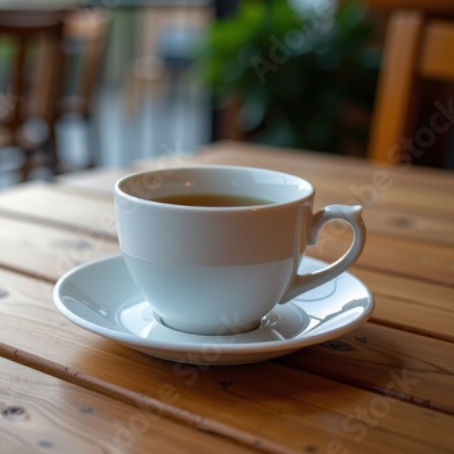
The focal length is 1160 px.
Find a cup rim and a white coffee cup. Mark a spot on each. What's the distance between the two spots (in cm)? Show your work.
Cup rim: pixel (210, 207), depth ≈ 52.2 cm
White coffee cup: pixel (225, 243), depth ≈ 51.6 cm
Difference across the image ≈ 1.7 cm
Depth difference = 52.2 − 51.6 = 0.6 cm
Distance = √(difference across the image² + depth difference²) = √(1.7² + 0.6²) = 1.8 cm
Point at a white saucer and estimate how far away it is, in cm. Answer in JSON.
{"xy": [144, 332], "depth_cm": 54.8}
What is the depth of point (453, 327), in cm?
58.3
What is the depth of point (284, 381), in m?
0.52
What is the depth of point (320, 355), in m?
0.54
